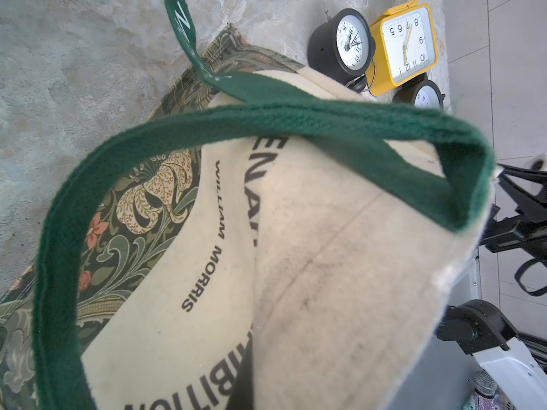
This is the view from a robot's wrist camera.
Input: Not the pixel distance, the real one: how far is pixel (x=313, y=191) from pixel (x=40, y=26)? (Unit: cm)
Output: The distance is about 30.8 centimetres.
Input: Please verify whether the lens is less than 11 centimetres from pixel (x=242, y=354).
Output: Yes.
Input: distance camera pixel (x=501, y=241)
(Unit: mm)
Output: 360 millimetres.
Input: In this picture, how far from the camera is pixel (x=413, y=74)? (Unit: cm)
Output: 46.1 centimetres from the camera.
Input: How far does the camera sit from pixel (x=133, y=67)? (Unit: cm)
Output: Its depth is about 24.5 centimetres.
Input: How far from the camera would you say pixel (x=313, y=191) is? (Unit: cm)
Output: 6.5 centimetres or so.
